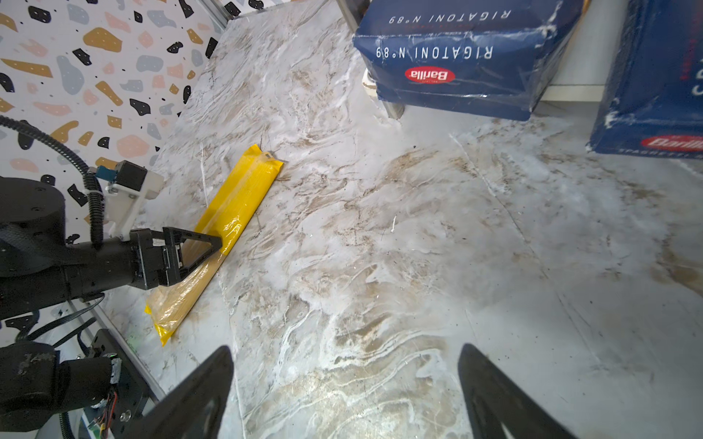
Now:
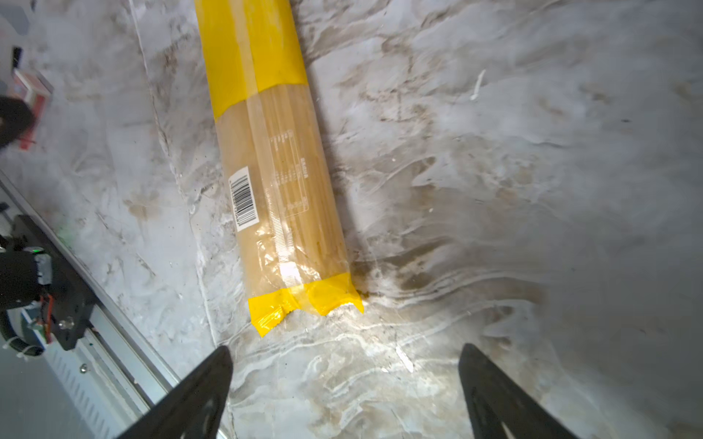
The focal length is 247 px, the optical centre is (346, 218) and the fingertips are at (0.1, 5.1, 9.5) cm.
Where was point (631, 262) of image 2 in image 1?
[483, 317]
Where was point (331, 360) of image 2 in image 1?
[324, 415]
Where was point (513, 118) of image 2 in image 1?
[413, 240]
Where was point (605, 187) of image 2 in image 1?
[462, 274]
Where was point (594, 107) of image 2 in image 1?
[449, 232]
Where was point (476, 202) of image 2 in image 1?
[401, 289]
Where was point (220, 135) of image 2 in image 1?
[254, 260]
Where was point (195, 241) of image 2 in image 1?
[232, 334]
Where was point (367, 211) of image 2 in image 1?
[342, 301]
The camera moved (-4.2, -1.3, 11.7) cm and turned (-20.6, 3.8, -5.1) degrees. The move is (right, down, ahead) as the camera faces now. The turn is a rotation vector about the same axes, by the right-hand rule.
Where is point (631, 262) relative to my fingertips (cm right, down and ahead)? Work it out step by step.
Match in image 1: (483, 317)
Lens distortion: small
Corrected for the turn = (483, 317) rotated by (20.6, -3.8, 5.1) degrees = (448, 232)
Disparity in x = 448 - 631 = -183 px
Pixels from centre = 448 - 346 = 102 px
Depth = (focal length * move right - pixels from centre * move ahead) / disparity = (247 * (-4.2) - 102 * 11.7) / (-183) = (-1037.4 - 1193.4) / (-183) = -2230.8 / (-183) = 12.2 cm
Right of the camera: about 14.2 cm
Down from the camera: about 2.0 cm
Offset = (right, down, depth) - fingertips = (14.2, 2.0, 12.2) - (0.1, 5.1, 9.5) = (14.1, -3.1, 2.7) cm
Between the fingers? no
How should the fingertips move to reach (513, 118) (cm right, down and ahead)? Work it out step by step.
Match in image 1: (413, 240)
Lens distortion: small
Corrected for the turn = (413, 240) rotated by (20.6, -3.8, 5.1) degrees = (399, 155)
Disparity in x = 399 - 513 = -114 px
Pixels from centre = 399 - 346 = 53 px
Depth = (focal length * move right - pixels from centre * move ahead) / disparity = (247 * (-4.2) - 53 * 11.7) / (-114) = (-1037.4 - 620.1) / (-114) = -1657.5 / (-114) = 14.5 cm
Right of the camera: about 9.8 cm
Down from the camera: about -5.5 cm
Offset = (right, down, depth) - fingertips = (9.8, -5.5, 14.5) - (0.1, 5.1, 9.5) = (9.7, -10.6, 5.0) cm
Between the fingers? no
